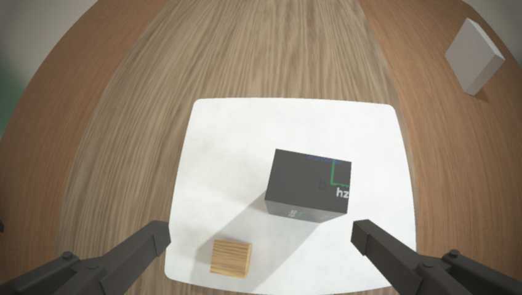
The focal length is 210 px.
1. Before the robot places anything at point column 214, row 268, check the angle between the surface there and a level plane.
Around 0°
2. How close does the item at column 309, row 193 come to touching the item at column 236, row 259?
Around 0.044 m
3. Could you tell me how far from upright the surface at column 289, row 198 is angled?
Around 90°
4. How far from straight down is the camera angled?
Around 25°
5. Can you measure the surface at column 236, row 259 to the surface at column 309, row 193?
Around 0.114 m
